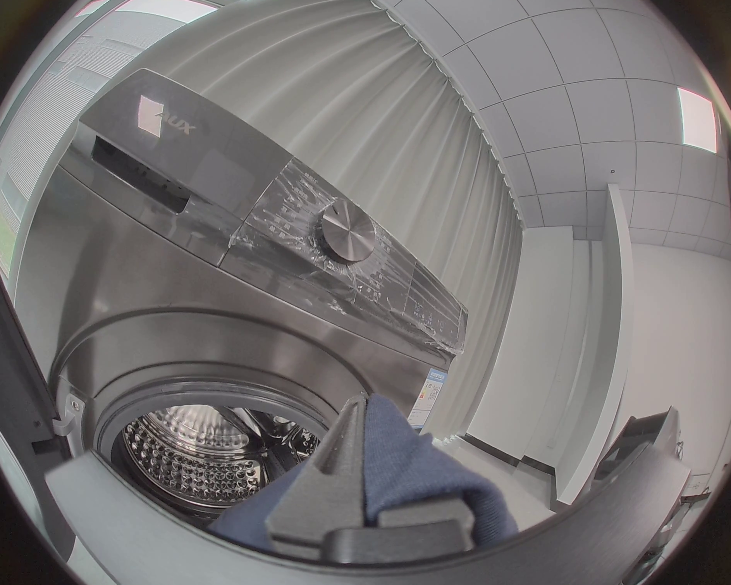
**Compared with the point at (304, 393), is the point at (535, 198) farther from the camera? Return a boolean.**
true

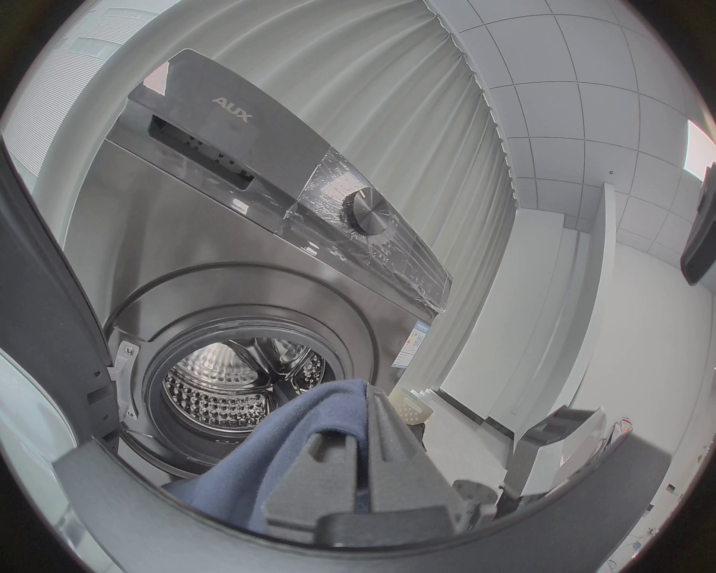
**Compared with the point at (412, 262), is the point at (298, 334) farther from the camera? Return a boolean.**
false

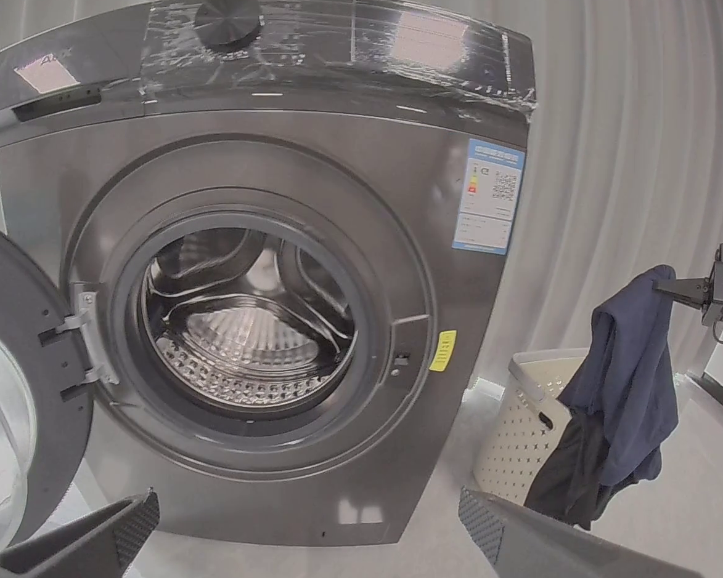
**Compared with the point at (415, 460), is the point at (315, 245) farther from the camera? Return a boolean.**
false

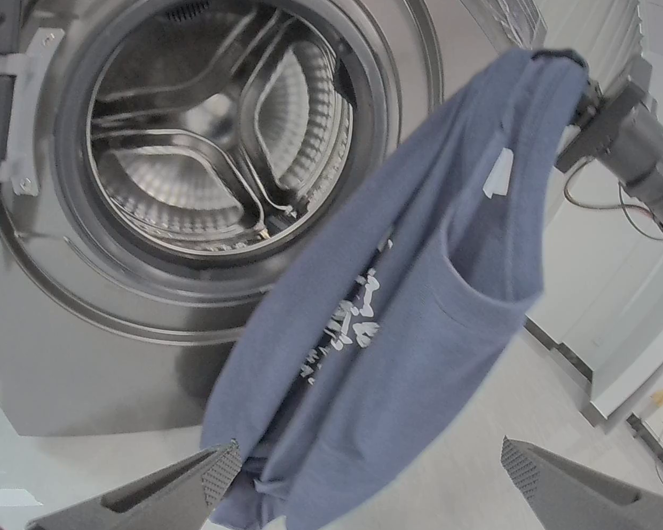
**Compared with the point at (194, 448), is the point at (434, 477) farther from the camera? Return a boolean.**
true

